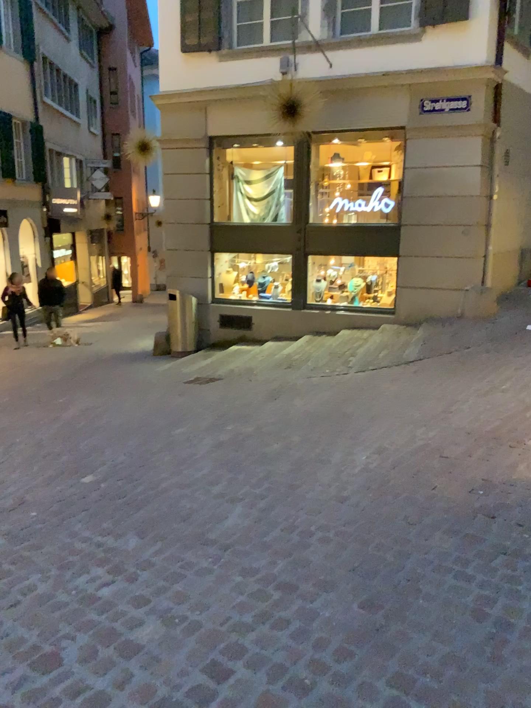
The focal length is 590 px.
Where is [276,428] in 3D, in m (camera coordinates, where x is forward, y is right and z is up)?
(4.66, 0.10, -0.65)

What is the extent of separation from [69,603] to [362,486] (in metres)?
1.72

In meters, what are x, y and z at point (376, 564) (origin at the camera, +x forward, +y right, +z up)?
(2.57, 0.49, -0.95)

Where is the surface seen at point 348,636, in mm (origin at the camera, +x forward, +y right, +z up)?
(2094, 300, -1035)

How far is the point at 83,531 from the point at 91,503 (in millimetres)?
363

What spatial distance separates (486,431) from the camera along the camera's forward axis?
4.25 m

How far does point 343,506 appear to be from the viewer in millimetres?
3154

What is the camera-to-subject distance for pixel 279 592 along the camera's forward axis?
2379 millimetres

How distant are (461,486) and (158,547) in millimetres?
1725

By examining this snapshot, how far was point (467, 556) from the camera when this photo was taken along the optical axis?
262 centimetres

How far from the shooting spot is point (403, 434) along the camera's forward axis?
4301 mm

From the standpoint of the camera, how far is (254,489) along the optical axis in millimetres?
3438

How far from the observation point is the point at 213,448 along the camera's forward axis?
13.9ft

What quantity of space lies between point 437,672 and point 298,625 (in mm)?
503

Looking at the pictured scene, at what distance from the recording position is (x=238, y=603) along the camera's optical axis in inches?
91.0

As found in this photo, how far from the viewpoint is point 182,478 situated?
368 cm

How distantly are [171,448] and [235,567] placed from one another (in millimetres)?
1829
